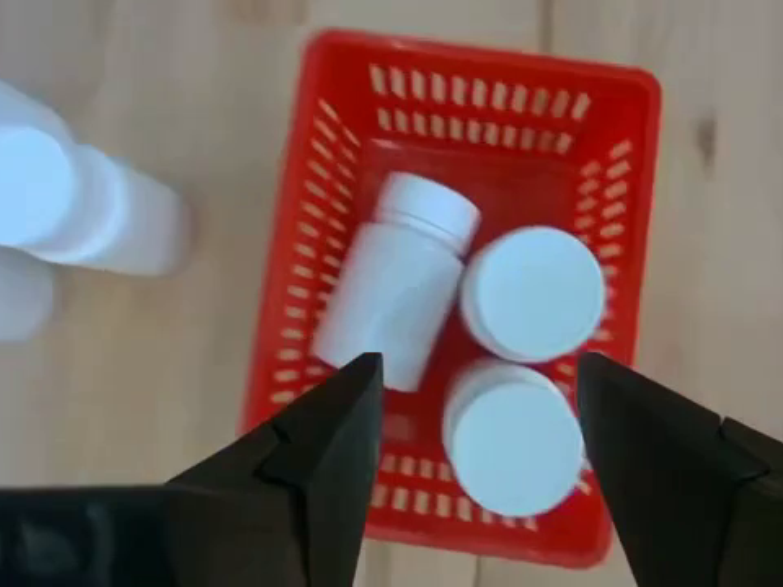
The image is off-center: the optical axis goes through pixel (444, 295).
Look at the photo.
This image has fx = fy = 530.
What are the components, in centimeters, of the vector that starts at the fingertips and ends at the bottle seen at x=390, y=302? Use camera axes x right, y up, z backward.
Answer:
(-2.7, 1.4, -6.8)
